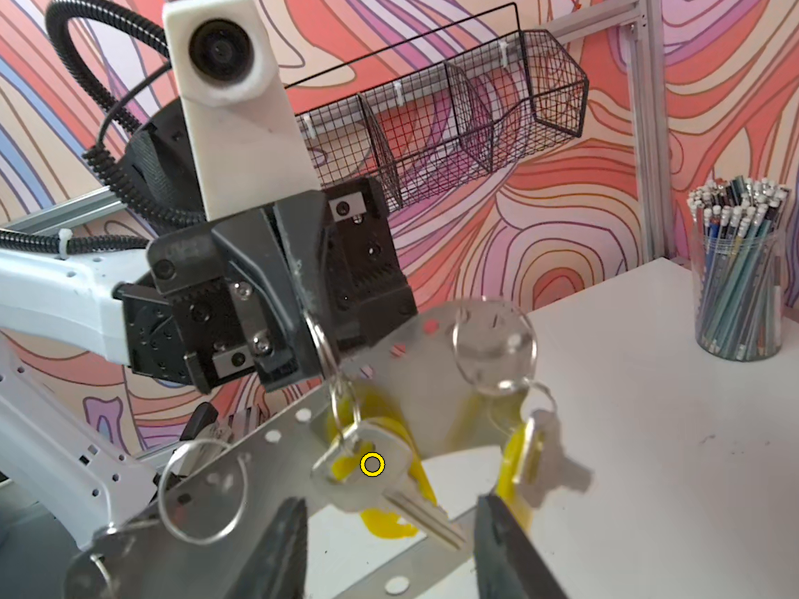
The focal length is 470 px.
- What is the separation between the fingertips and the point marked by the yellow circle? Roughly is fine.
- 21mm
